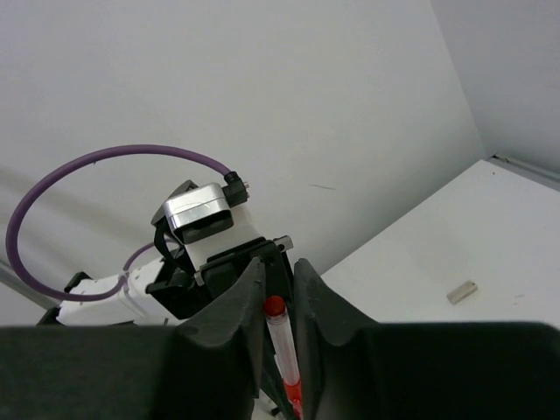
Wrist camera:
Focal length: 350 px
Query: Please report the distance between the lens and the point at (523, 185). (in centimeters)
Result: 74.2 centimeters
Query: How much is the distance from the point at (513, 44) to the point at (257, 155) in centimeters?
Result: 56.7 centimeters
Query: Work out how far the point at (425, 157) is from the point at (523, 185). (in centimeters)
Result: 25.8 centimeters
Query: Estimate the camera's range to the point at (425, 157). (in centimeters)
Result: 94.2 centimeters
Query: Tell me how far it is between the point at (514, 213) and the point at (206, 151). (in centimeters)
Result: 67.8 centimeters
